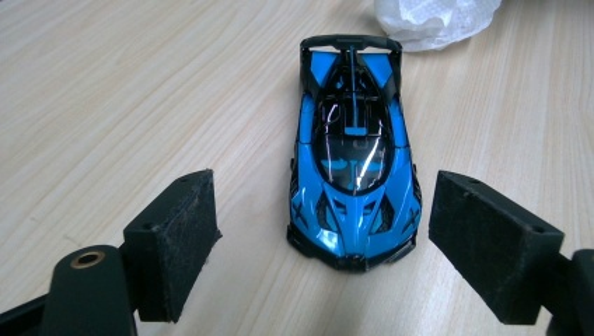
### Order point <53, 128> and the car at pixel <355, 161> by distance to the camera: which is closest?
car at pixel <355, 161>

### What's the camera depth reading for point <250, 221>? I need it in cm. Digits only.
17.1

### If I'm looking through this camera, how far away is point <258, 242>? I need it in cm. Digits only.
16.5

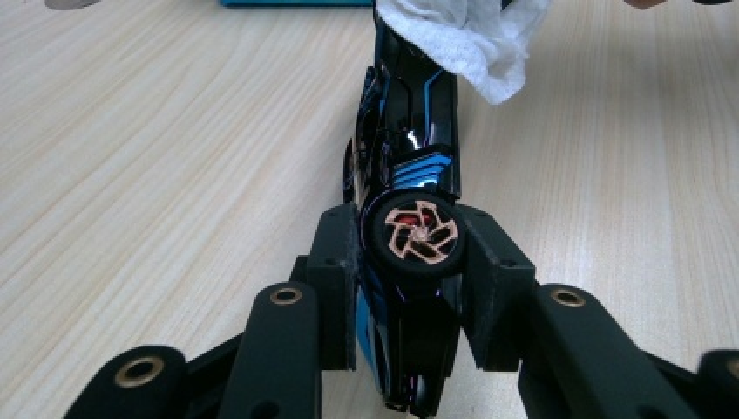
### Order the toy car at pixel <410, 164> and point <579, 102> by distance to the camera: which is closest?
toy car at pixel <410, 164>

### What's the camera depth reading for point <161, 226>? I need it in cm. Digits only.
16.7

### If I'm looking through this camera, how far away is point <110, 288>? I need it in cm. Digits only.
15.1

